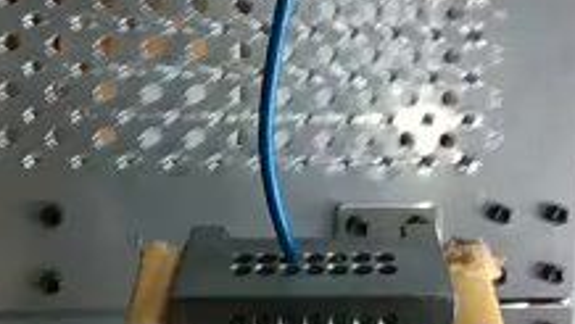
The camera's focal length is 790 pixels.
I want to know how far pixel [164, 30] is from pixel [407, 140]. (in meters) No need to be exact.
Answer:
0.13 meters
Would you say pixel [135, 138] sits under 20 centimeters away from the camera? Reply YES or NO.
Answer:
NO
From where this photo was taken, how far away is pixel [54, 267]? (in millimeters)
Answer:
373 millimeters
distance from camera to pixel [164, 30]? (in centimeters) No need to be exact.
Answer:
37 centimeters
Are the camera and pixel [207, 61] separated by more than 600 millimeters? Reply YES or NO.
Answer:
NO
